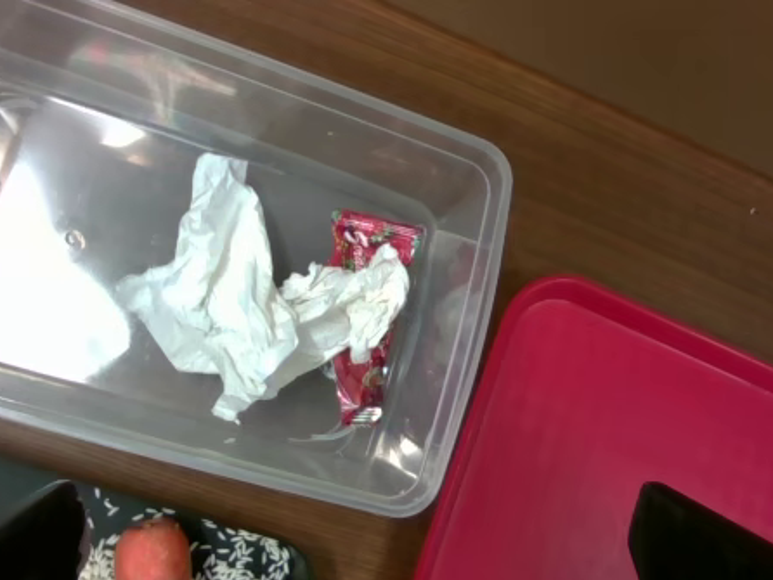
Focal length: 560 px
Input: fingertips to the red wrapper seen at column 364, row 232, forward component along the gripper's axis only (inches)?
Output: around 10.3 inches
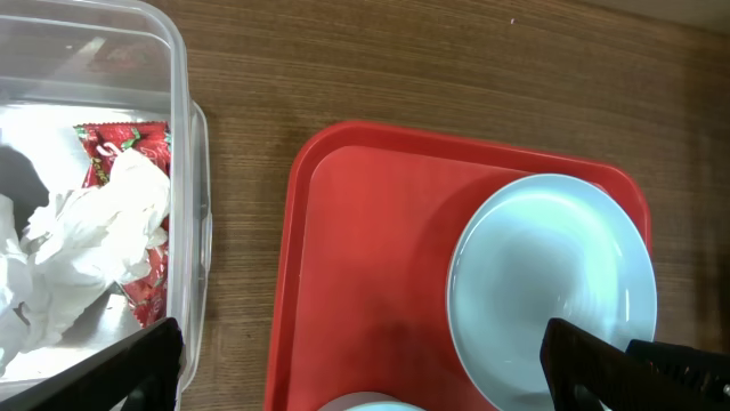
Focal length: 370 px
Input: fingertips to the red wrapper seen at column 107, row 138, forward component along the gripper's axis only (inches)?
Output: around 5.5 inches
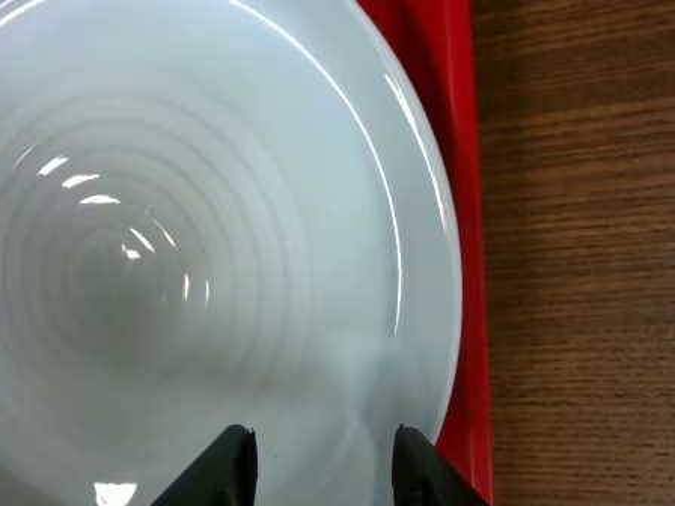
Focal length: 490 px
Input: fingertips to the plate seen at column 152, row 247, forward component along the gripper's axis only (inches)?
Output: around 1.9 inches
